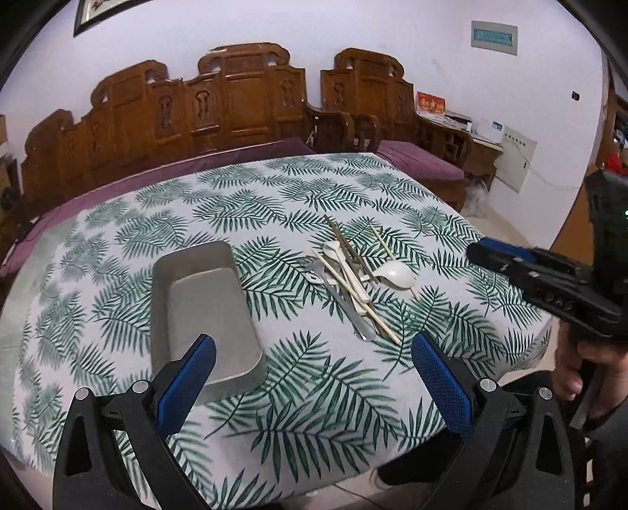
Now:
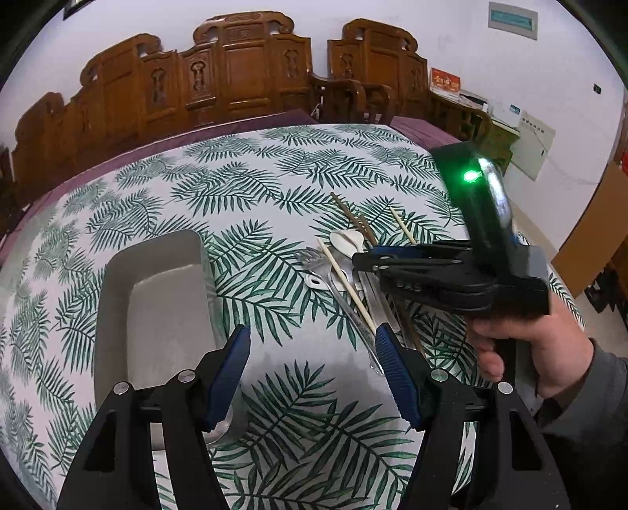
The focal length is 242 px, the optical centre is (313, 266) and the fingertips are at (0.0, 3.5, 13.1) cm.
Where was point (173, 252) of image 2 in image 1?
[210, 257]
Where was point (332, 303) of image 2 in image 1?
[326, 293]
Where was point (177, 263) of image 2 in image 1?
[210, 267]
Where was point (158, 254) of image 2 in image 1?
[198, 259]
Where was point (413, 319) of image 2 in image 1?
[386, 303]
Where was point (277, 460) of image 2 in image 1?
[288, 400]
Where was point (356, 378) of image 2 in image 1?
[344, 341]
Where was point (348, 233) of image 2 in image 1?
[336, 244]
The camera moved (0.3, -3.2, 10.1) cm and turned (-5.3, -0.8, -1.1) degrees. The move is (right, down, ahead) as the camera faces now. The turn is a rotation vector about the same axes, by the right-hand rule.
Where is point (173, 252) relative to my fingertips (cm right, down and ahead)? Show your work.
In image 1: (210, 257)
Lens distortion: too large to triangulate
Depth by eye ≈ 24.3 cm
Right of the camera ≈ -16.0 cm
Down from the camera ≈ -1.7 cm
Offset = (right, down, depth) − fingertips = (-16.0, -1.7, 24.3) − (0.0, 3.5, 13.1) = (-16.0, -5.2, 11.2) cm
Between the fingers? no
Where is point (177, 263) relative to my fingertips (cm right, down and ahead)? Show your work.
In image 1: (210, 267)
Lens distortion: too large to triangulate
Depth by eye ≈ 25.7 cm
Right of the camera ≈ -16.2 cm
Down from the camera ≈ -0.4 cm
Offset = (right, down, depth) − fingertips = (-16.2, -0.4, 25.7) − (0.0, 3.5, 13.1) = (-16.2, -3.9, 12.6) cm
Between the fingers? no
